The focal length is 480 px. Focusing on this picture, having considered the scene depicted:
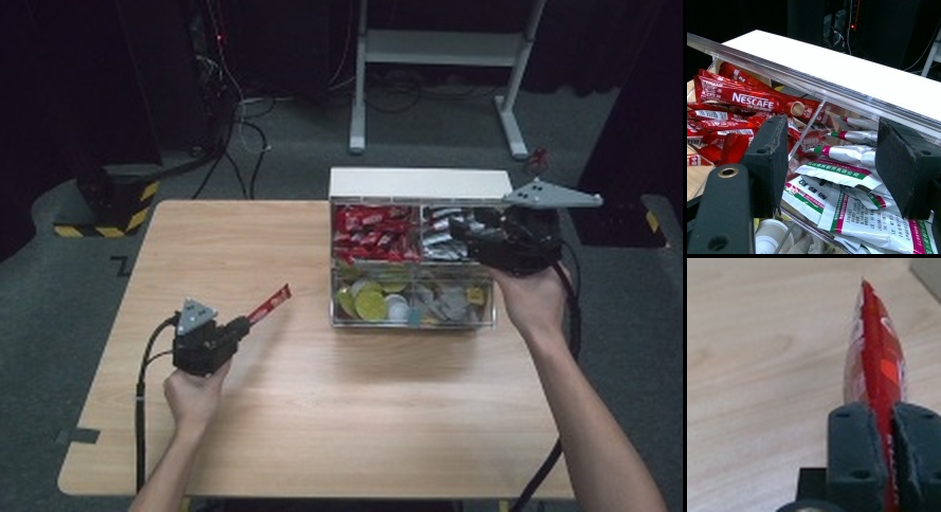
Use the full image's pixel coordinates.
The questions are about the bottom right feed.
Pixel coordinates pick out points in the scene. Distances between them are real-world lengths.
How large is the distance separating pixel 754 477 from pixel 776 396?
1.74 inches

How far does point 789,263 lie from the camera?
29.2 centimetres

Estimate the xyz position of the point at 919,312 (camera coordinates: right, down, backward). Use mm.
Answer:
(61, -41, -275)

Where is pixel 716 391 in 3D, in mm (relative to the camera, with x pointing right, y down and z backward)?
(-43, 3, -213)

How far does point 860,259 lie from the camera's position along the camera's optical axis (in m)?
0.307

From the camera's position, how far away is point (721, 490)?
179 millimetres

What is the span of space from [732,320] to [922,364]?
0.326 feet

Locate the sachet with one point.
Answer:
(873, 360)

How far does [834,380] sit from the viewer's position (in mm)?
228

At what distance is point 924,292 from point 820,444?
0.136 m

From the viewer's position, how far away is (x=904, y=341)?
25.5 centimetres

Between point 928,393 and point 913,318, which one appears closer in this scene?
point 928,393

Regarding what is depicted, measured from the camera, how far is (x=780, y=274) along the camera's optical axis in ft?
0.930

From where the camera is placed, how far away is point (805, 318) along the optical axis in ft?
0.842

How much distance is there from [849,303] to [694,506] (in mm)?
148

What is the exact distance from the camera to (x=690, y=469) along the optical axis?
184 millimetres
